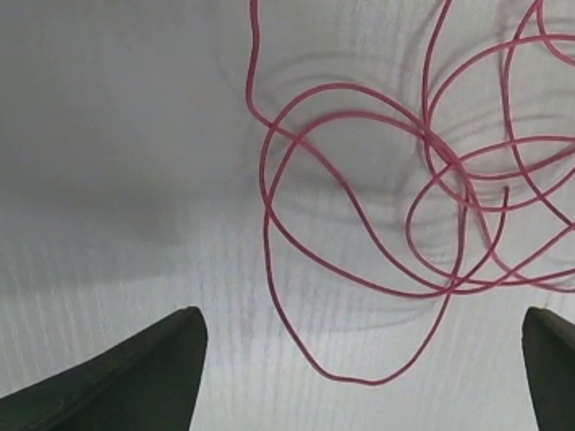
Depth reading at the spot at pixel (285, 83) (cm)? ~14.7 cm
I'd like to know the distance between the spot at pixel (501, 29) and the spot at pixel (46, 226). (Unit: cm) ~11.8 cm
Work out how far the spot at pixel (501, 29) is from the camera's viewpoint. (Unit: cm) ~15.0 cm
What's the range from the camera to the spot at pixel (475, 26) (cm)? ~14.9 cm
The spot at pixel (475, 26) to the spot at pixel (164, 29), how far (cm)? ~7.2 cm
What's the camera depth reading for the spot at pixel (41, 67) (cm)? ~13.5 cm
